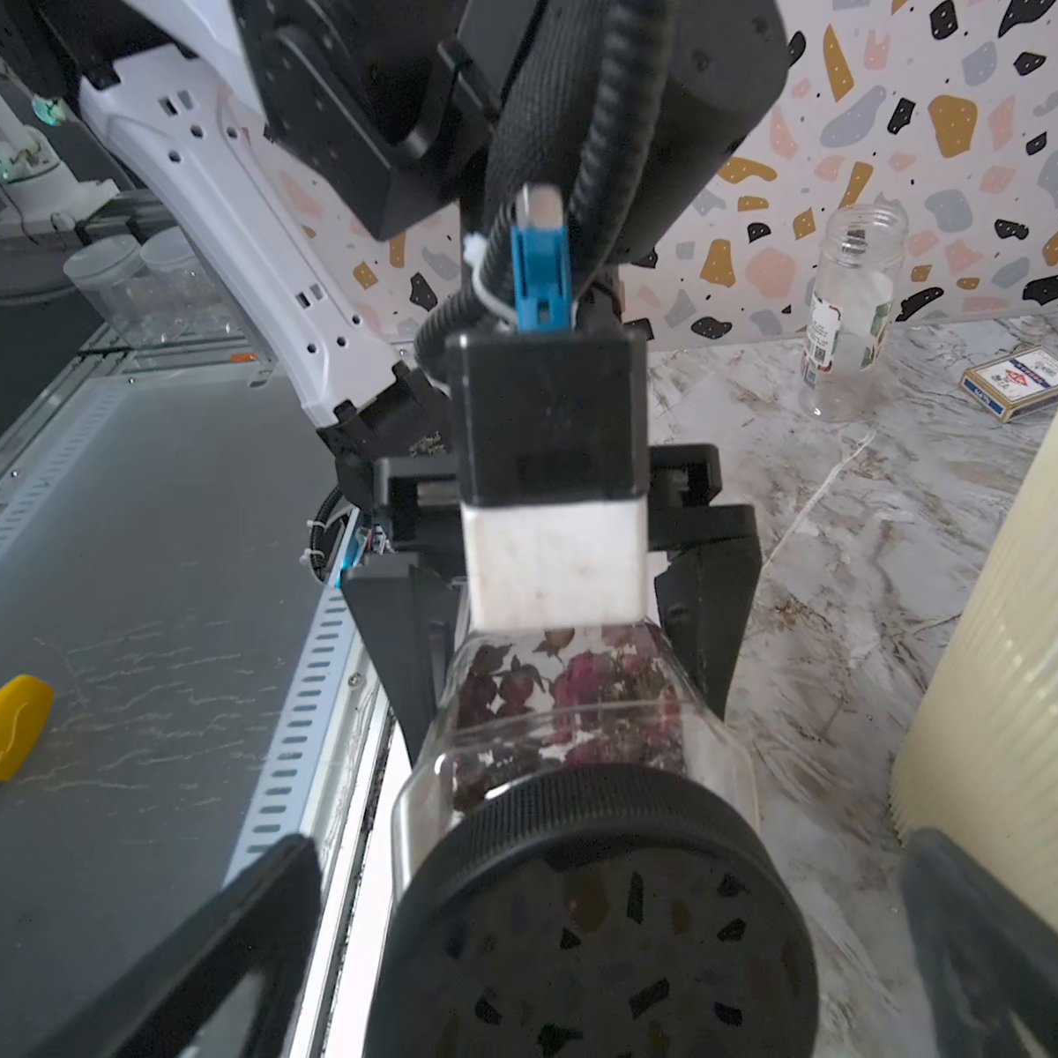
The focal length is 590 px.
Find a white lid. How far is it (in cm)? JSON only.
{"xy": [105, 262], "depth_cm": 72.4}
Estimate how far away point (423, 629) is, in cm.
16.9
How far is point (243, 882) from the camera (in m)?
0.081
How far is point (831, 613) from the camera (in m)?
0.441
